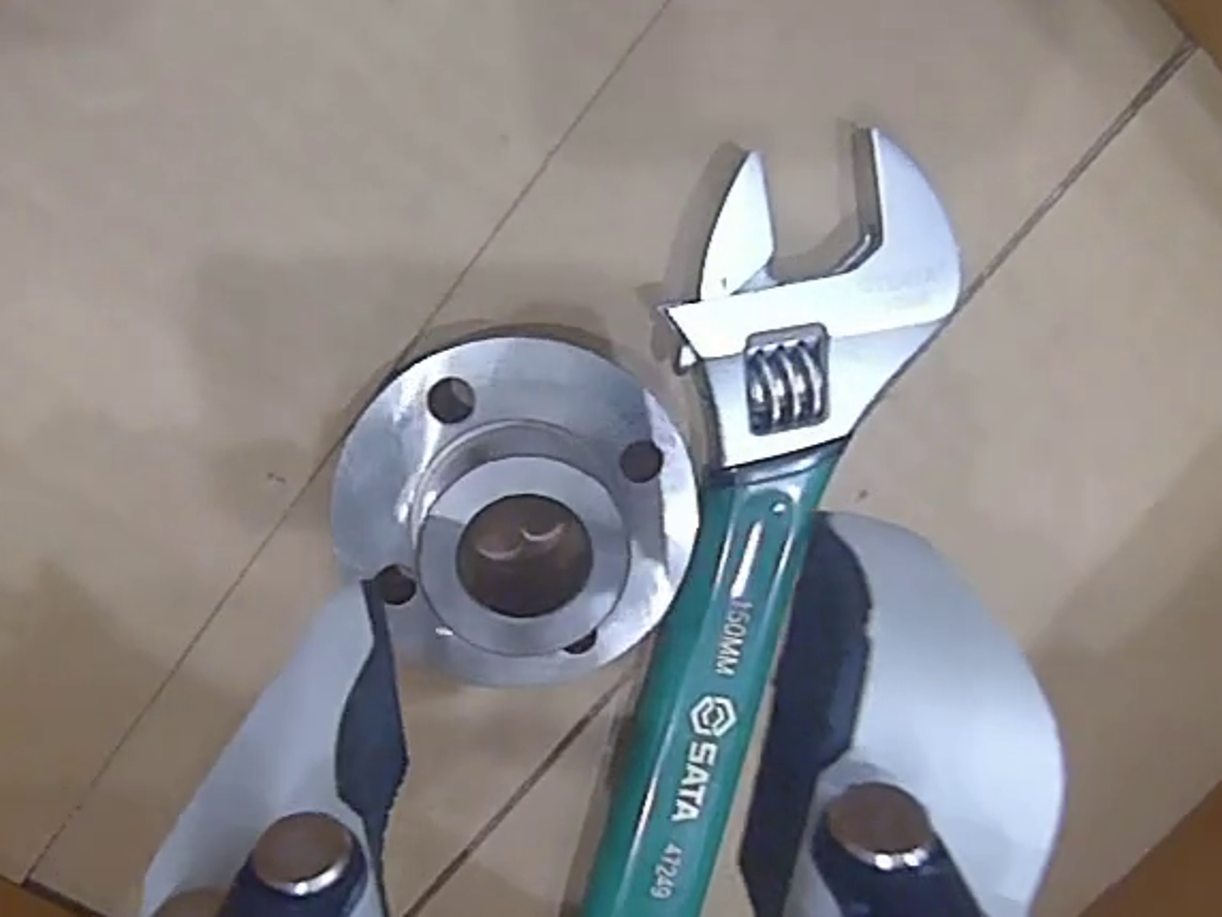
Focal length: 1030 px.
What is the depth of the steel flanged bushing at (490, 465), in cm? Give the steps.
Physical span ≈ 5.5 cm
Endpoints: (425, 357), (608, 660)
Apparent span = √((608 - 425)² + (660 - 357)²) = 354 px
Distance from the camera = focal length · physical span / apparent span = 1030 · 5.5 / 354 = 16.0 cm
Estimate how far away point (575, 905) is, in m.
0.192
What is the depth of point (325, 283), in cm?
14.4
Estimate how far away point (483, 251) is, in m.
0.145
